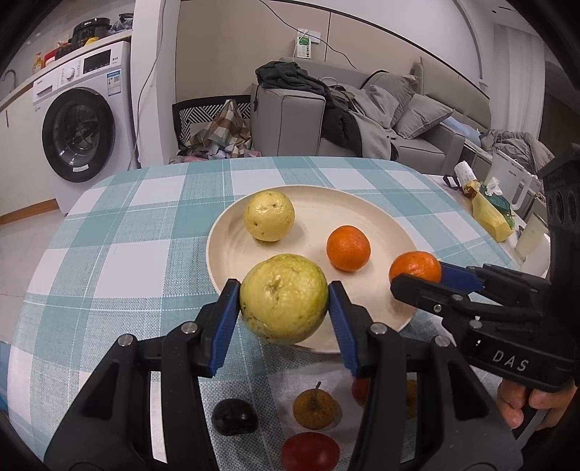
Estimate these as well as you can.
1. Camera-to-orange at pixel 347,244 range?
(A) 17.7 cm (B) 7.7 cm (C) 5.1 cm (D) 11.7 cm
(A)
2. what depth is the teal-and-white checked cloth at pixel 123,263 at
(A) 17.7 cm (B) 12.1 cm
(A)
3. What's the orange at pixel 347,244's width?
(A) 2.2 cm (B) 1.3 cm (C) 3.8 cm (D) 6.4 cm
(C)
